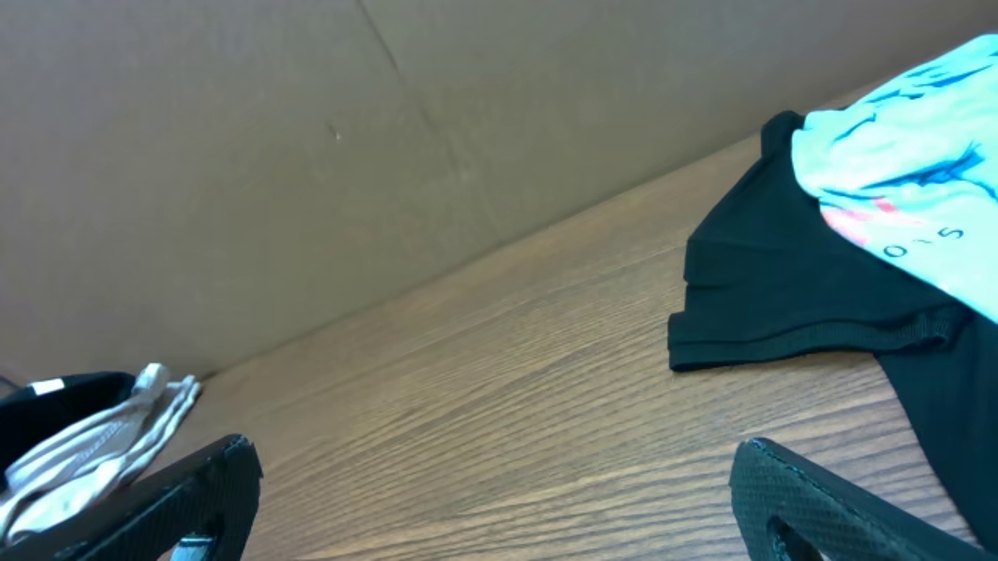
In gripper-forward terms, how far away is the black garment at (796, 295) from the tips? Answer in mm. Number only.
218
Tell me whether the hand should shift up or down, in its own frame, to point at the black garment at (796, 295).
down
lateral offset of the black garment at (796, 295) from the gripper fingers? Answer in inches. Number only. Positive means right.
+7.5
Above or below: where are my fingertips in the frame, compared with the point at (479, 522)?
above
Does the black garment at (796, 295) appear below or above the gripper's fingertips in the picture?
above
